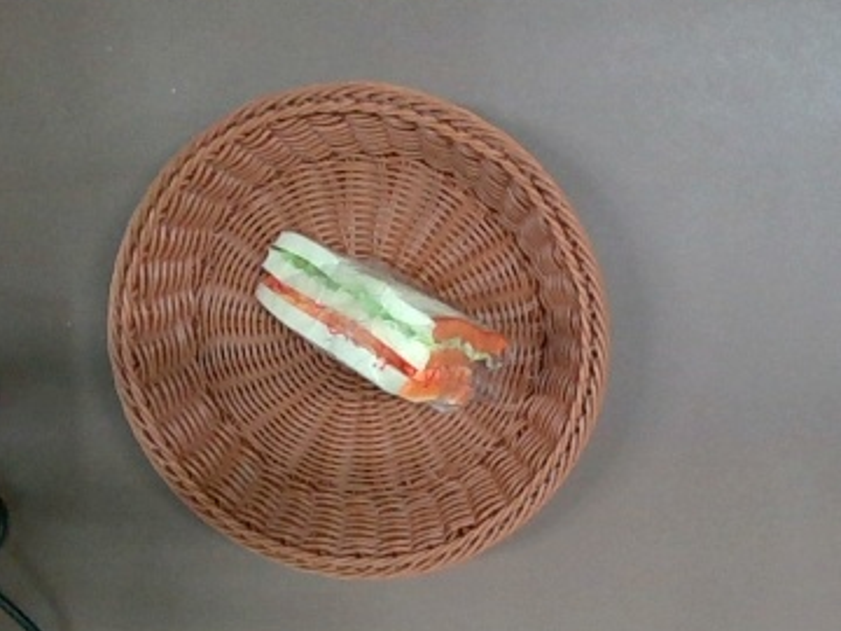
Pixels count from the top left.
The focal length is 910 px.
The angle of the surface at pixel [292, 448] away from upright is 86 degrees.
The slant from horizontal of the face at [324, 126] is 59 degrees.
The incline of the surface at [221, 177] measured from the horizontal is 54 degrees.
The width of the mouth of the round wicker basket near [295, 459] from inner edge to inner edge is 0.277 m.
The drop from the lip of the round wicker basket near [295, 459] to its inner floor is 0.043 m.
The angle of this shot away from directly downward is 10 degrees.
